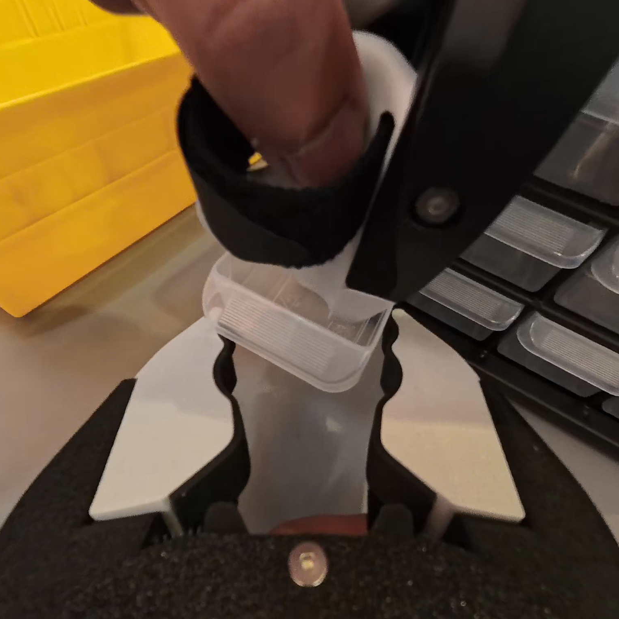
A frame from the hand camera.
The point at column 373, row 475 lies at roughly 7.2 centimetres from the camera.
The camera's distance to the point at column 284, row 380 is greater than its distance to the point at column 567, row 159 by 6.8 centimetres.
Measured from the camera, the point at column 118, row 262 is 23.1 centimetres away.
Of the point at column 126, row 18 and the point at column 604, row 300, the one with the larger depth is the point at column 126, row 18.
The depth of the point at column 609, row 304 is 14.2 centimetres.
